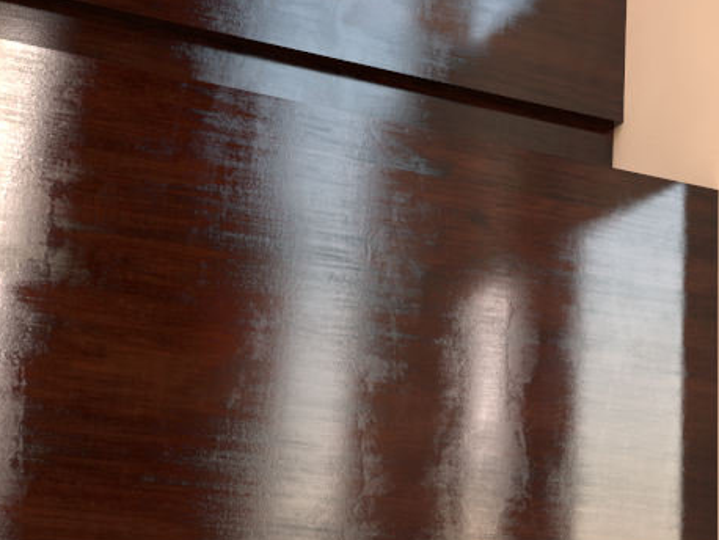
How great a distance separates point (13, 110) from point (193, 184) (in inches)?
18.0

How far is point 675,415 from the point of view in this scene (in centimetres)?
376

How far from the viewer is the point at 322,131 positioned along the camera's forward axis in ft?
11.9

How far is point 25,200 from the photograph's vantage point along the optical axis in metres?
3.33

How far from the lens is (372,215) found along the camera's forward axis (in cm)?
360

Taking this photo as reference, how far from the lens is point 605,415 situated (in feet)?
12.1

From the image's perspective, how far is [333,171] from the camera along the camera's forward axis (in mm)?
3595

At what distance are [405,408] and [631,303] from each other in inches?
28.9

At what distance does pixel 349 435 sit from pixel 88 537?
66 centimetres

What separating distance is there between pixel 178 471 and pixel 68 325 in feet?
1.39

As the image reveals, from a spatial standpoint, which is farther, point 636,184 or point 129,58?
point 129,58

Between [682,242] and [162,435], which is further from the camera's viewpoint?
[682,242]

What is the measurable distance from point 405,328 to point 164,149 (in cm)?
75

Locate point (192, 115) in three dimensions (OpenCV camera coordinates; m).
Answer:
(-0.42, -0.39, 3.51)

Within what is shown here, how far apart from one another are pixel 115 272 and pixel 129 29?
1126 mm

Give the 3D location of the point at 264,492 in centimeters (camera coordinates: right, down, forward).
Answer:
(-22, 52, 335)

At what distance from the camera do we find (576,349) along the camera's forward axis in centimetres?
371

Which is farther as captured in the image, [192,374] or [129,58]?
[129,58]

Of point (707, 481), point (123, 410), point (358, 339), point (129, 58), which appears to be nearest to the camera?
point (123, 410)

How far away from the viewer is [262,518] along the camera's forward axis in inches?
131

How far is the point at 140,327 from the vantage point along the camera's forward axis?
3349 mm

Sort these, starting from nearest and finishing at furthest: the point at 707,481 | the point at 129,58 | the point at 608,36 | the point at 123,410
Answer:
the point at 123,410, the point at 707,481, the point at 129,58, the point at 608,36

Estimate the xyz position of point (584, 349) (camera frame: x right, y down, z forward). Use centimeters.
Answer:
(60, 21, 372)
